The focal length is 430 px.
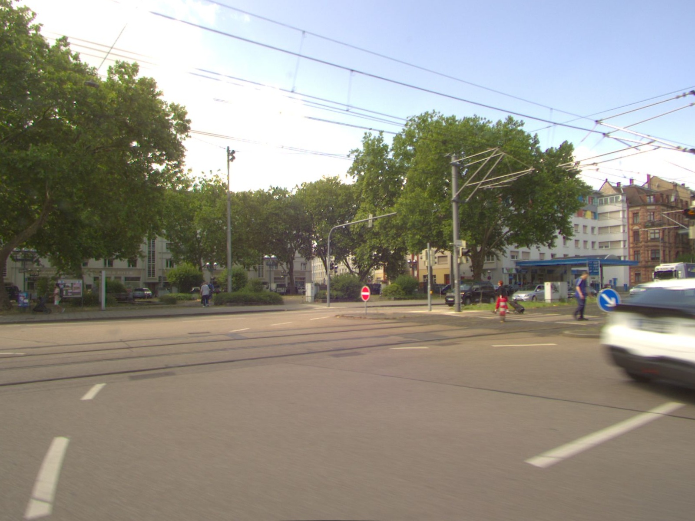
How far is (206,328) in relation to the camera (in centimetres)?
1411

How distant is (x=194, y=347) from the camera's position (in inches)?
372

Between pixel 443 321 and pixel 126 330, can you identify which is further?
pixel 443 321

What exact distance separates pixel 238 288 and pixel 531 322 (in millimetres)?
27653

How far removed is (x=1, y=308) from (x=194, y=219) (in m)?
33.1

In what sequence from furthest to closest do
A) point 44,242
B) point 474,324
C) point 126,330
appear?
point 44,242, point 474,324, point 126,330

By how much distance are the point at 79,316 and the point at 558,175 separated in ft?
149

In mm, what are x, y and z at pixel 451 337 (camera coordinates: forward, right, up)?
(11519, 2788, -1976)

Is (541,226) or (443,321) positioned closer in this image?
(443,321)

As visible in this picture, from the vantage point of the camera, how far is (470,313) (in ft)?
67.1

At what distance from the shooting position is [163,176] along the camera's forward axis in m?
27.7

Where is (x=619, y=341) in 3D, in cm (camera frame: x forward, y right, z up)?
(576, 356, -103)

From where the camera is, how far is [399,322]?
16116mm

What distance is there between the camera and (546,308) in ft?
80.2

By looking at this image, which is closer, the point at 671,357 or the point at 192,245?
the point at 671,357

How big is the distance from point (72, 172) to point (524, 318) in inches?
973

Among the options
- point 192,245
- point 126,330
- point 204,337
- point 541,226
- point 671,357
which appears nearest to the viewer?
point 671,357

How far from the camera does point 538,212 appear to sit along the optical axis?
43.6 meters

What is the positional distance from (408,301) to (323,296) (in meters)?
8.08

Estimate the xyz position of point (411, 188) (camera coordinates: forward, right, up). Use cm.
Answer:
(4943, 730, 789)

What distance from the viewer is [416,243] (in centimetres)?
4462

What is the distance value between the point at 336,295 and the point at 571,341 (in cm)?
2685

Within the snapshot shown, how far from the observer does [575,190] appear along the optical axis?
43553mm
